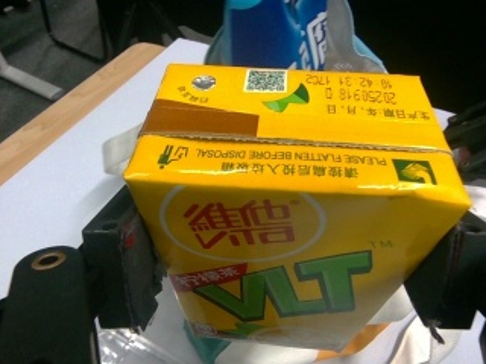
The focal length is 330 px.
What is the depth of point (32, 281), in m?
0.061
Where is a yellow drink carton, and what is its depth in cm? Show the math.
Position in the image: (301, 228)
Endpoints: (134, 201), (460, 218)
Size in the image = √((460 − 134)² + (218 − 201)²) = 326 px
Physical size ≈ 6.7 cm
Distance from the camera = focal length × physical size ÷ size in the image = 330 × 6.7 ÷ 326 = 6.8 cm
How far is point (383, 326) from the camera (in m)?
0.231
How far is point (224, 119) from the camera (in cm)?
7.6
